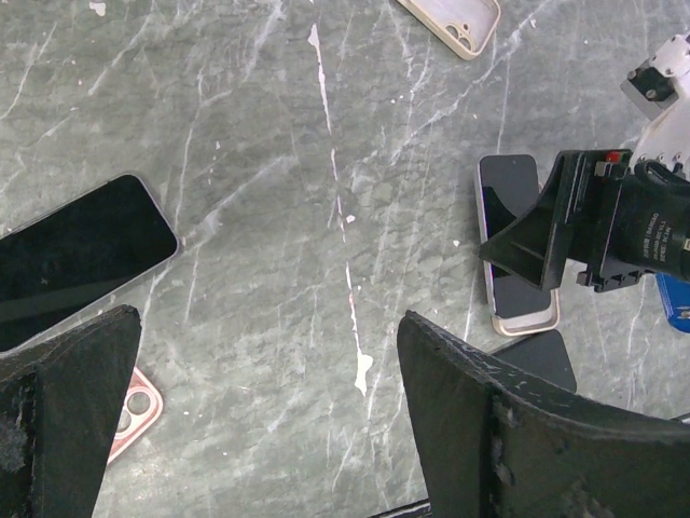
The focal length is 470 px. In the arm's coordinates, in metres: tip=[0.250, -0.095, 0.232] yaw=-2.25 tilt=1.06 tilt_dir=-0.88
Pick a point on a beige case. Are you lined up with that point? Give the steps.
Beige case: at (463, 21)
Where the gripper would land, going straight down: (182, 320)
Offset right in the image ~ 0.261 m
Offset up in the image ~ 0.301 m
Image right, in the arm's axes = (cos(yaw), sin(yaw)) = (cos(-2.25), sin(-2.25)) = (-0.628, -0.778)
Image up, in the arm's axes = (-sin(yaw), cos(yaw)) = (0.778, -0.628)
Move = offset right * image right + offset up * image up = 0.261 * (-0.628, -0.778) + 0.301 * (0.778, -0.628) = (0.070, -0.392) m
New position = tip + move = (0.250, -0.095) + (0.070, -0.392) = (0.320, -0.487) m
Distance to move = sqrt(0.070**2 + (-0.392)**2) = 0.398 m
Lined up (within 0.02 m)? 0.398 >= 0.02, so no
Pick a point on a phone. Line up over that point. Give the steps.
Phone: at (82, 250)
Where the gripper would land, going straight down: (182, 320)
Offset right in the image ~ -0.074 m
Offset up in the image ~ 0.048 m
Image right, in the arm's axes = (cos(yaw), sin(yaw)) = (cos(-2.25), sin(-2.25)) = (-0.628, -0.778)
Image up, in the arm's axes = (-sin(yaw), cos(yaw)) = (0.778, -0.628)
Move = offset right * image right + offset up * image up = -0.074 * (-0.628, -0.778) + 0.048 * (0.778, -0.628) = (0.084, 0.027) m
New position = tip + move = (0.250, -0.095) + (0.084, 0.027) = (0.334, -0.068) m
Distance to move = sqrt(0.084**2 + 0.027**2) = 0.088 m
Lined up to begin with (within 0.02 m)? 0.088 >= 0.02, so no
